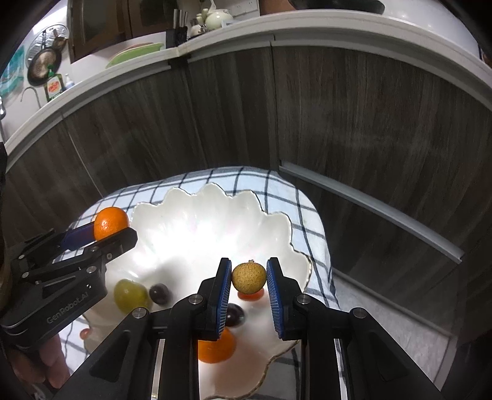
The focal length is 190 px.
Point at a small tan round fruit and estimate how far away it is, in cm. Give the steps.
Location: (248, 277)
Endpoints: (243, 262), (255, 293)
Apparent size = √((255 - 243)² + (293 - 262)²) = 33 px
Physical size ≈ 2.0 cm
Depth = focal length · physical size / apparent size = 190 · 2.0 / 33 = 11.5 cm
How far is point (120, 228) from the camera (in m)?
0.132
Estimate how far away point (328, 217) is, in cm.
49.7
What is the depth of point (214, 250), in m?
0.261
